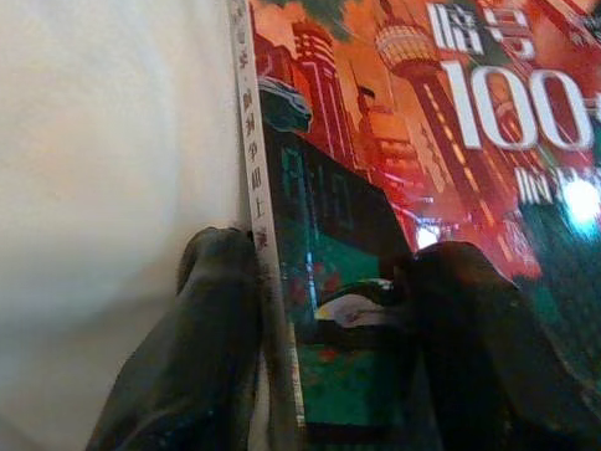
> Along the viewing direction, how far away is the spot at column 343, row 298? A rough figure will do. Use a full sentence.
From the viewpoint of this photo, the spot at column 343, row 298 is 9 centimeters away.
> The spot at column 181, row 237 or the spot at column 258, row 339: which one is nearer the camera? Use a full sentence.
Between the spot at column 258, row 339 and the spot at column 181, row 237, the nearer to the camera turns out to be the spot at column 258, row 339.
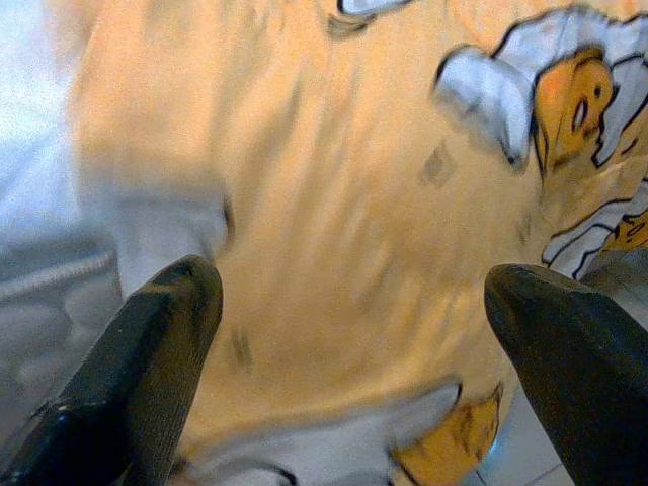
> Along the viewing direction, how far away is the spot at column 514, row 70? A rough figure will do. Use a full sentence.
From the viewpoint of this photo, the spot at column 514, row 70 is 32 centimeters away.
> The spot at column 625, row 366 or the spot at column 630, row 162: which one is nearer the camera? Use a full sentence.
Between the spot at column 630, row 162 and the spot at column 625, row 366, the nearer to the camera turns out to be the spot at column 625, row 366.
